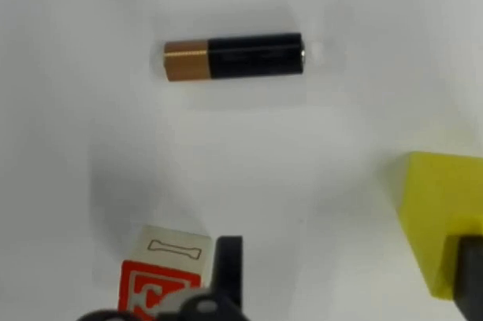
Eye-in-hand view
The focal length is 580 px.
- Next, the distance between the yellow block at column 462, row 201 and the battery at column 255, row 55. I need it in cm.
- 7.9 cm.
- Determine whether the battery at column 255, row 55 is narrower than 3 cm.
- Yes.
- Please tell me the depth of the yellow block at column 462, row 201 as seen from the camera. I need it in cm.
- 16.8 cm.
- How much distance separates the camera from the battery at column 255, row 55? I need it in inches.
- 7.4 in.
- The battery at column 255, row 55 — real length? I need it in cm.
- 4.6 cm.
